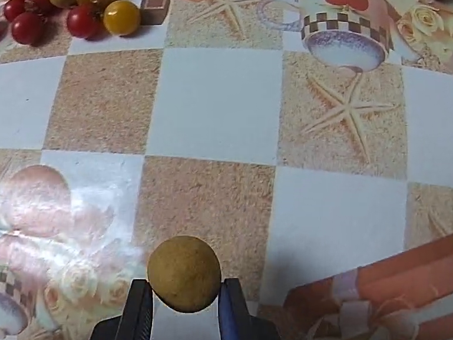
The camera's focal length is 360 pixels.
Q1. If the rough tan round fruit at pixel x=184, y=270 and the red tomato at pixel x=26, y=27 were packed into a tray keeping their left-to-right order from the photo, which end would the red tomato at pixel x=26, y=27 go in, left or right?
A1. left

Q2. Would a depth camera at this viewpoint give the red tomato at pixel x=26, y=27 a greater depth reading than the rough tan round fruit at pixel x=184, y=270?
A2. yes

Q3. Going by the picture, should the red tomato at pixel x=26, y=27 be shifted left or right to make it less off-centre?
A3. right

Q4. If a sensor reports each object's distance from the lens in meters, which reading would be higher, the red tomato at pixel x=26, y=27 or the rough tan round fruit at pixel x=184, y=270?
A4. the red tomato

